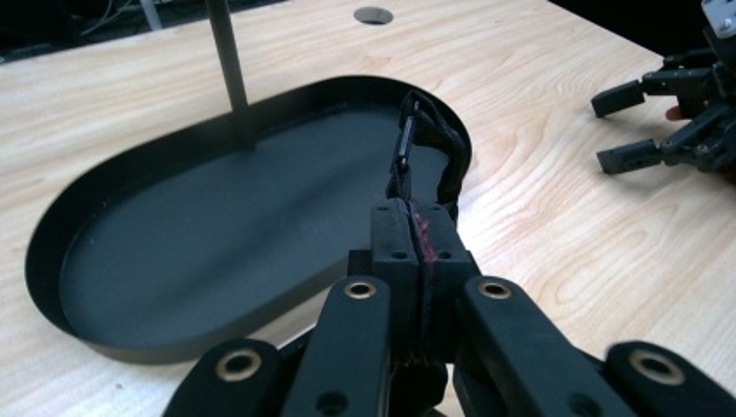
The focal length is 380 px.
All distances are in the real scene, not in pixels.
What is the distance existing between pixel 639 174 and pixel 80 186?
427mm

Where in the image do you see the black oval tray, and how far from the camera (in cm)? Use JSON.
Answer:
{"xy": [174, 261], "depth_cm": 24.0}

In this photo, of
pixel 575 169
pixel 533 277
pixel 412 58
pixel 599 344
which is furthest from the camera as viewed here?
pixel 412 58

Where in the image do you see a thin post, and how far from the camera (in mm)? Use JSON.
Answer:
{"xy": [228, 70], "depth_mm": 245}

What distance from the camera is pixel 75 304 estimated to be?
218 mm

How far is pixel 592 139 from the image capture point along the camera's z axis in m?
0.347

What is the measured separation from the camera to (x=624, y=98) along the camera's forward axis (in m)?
0.347

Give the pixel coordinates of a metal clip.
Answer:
(407, 141)

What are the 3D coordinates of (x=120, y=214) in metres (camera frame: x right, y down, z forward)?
(-0.171, 0.004, 0.258)

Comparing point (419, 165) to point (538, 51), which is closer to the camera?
point (419, 165)

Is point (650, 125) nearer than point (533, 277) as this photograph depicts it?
No

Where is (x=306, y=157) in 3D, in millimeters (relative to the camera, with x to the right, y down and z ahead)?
(-50, -42, 305)

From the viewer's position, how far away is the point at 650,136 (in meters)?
0.356

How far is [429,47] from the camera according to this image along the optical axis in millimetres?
430

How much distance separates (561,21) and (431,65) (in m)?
0.226

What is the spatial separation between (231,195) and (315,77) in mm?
167

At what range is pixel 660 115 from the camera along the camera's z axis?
37.7 centimetres

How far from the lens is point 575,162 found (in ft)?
1.069

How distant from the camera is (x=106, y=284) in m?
0.227

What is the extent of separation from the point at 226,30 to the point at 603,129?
13.31 inches
